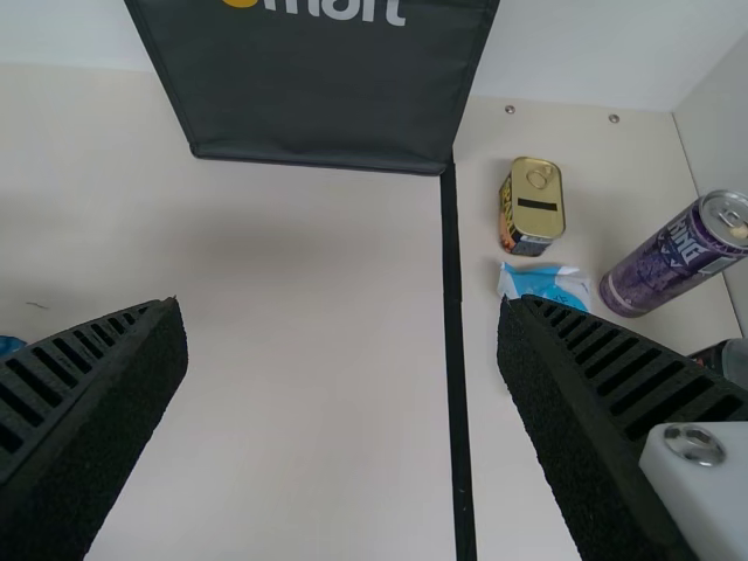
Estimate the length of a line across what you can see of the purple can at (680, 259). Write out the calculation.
Actual size ≈ 5.7 cm
Endpoints: (661, 227), (696, 285)
Apparent size = √((696 − 661)² + (285 − 227)²) = 68 px
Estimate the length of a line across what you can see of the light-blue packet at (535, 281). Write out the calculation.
Actual size ≈ 8.7 cm
Endpoints: (500, 275), (591, 291)
Apparent size = √((591 − 500)² + (291 − 275)²) = 92 px
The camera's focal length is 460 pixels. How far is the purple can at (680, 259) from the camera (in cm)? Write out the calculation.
Distance from the camera = focal length × actual size / apparent size = 460 × 5.7 / 68 = 38.6 cm
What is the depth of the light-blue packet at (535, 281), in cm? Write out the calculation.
Distance from the camera = focal length × actual size / apparent size = 460 × 8.7 / 92 = 43.5 cm
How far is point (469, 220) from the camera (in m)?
0.516
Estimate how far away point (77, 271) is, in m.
0.458
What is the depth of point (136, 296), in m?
0.452
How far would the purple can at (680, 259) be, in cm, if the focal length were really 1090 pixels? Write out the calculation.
Distance from the camera = focal length × actual size / apparent size = 1090 × 5.7 / 68 = 91.4 cm
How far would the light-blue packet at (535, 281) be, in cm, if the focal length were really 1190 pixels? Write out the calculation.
Distance from the camera = focal length × actual size / apparent size = 1190 × 8.7 / 92 = 112.5 cm
